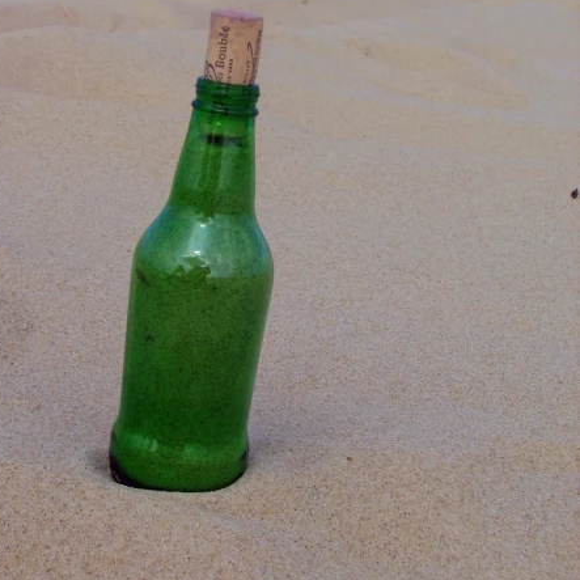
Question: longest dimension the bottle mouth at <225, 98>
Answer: Approx. 1.1 inches.

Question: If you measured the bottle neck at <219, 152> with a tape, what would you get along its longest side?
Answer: Approx. 2.3 inches.

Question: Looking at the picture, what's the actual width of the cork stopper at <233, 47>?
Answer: Approx. 0.9 inches.

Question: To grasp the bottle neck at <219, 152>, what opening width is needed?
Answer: Approx. 1.3 inches.

